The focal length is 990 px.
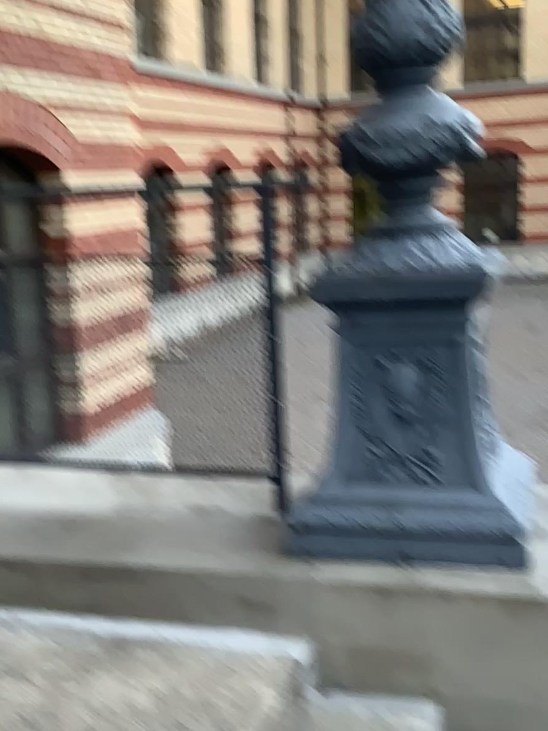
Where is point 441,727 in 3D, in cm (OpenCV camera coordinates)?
(42, 91, 249)

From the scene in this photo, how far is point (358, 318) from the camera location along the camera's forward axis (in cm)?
260

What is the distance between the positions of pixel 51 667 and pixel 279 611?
59 cm

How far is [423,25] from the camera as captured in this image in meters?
2.48

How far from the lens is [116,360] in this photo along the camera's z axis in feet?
10.1

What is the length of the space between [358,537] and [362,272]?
69 centimetres

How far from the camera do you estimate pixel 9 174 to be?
3046 millimetres

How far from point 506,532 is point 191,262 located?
3.85 ft

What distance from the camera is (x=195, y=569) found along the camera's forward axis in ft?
8.62

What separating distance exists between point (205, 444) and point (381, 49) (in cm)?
128

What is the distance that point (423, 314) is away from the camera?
8.38 ft

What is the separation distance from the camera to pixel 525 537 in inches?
98.4

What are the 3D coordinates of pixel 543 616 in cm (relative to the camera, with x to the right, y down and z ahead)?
(64, 60, 238)

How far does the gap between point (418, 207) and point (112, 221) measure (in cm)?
96

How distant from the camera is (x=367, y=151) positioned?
2502 millimetres

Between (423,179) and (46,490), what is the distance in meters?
1.58

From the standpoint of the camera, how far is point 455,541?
250 centimetres

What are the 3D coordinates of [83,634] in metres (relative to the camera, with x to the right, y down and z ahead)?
(-0.49, 0.70, 2.56)
